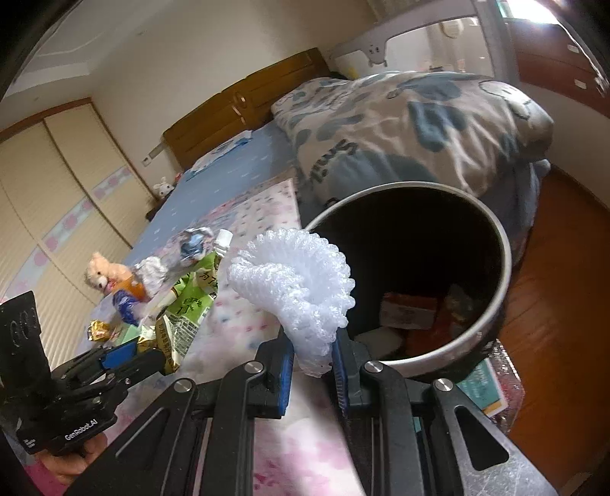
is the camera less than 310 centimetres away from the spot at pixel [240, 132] Yes
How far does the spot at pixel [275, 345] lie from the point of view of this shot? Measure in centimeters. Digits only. 9.3
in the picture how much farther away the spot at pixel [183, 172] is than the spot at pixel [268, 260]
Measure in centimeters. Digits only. 202.5
